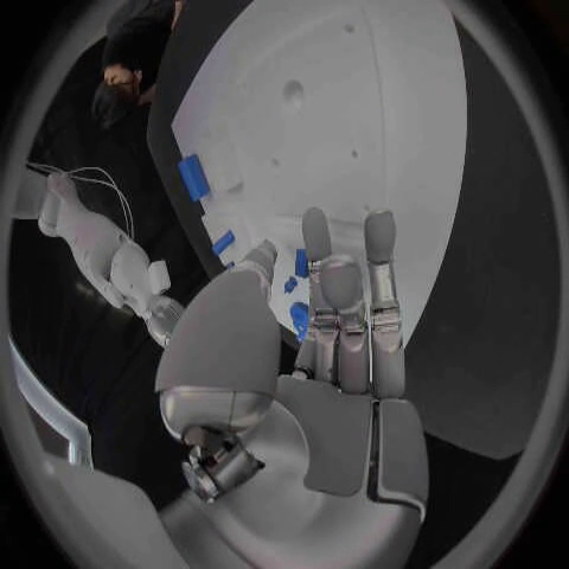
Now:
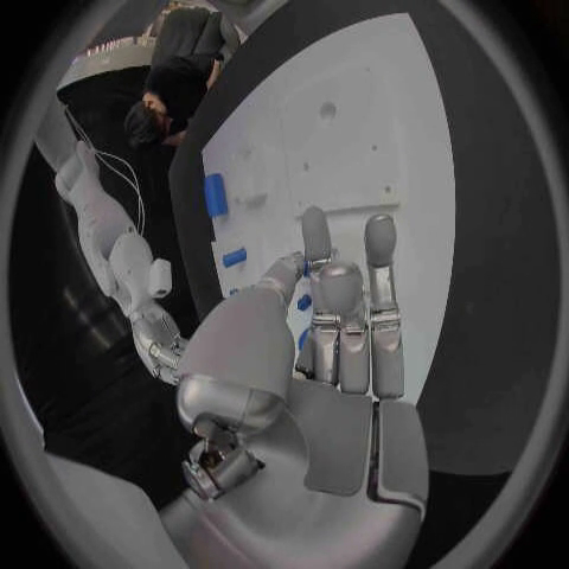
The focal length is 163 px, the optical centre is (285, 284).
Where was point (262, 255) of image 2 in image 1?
[249, 236]
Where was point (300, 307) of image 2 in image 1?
[287, 290]
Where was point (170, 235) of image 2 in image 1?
[163, 200]
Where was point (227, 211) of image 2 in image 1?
[209, 192]
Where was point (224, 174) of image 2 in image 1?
[199, 154]
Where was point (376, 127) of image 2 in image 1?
[360, 121]
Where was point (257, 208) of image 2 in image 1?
[237, 192]
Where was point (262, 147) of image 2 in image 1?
[229, 130]
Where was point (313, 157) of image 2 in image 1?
[283, 151]
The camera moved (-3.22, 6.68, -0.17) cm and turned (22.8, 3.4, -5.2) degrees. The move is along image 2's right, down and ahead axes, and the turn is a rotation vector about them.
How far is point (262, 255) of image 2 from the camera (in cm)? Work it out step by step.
In image 1: (249, 236)
Lens distortion: too large to triangulate
Estimated depth: about 23.6 cm
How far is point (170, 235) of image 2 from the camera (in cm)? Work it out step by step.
In image 1: (163, 200)
Lens distortion: too large to triangulate
Estimated depth: about 60.6 cm
